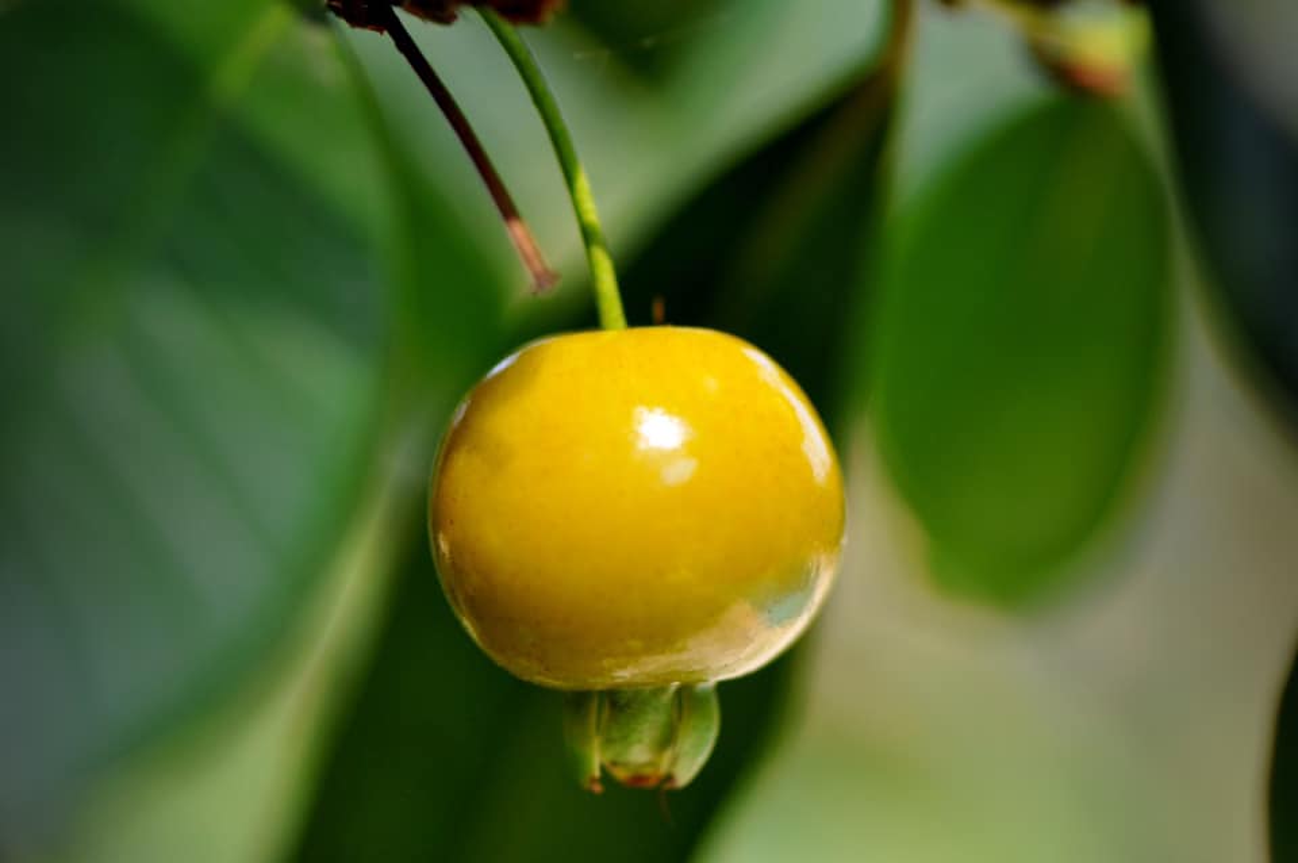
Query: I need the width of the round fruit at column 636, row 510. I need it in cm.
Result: Looks like 1.9 cm.
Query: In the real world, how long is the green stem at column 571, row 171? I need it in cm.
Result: It's about 1.7 cm long.
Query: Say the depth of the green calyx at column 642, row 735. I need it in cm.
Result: Roughly 10.6 cm from the viewpoint.
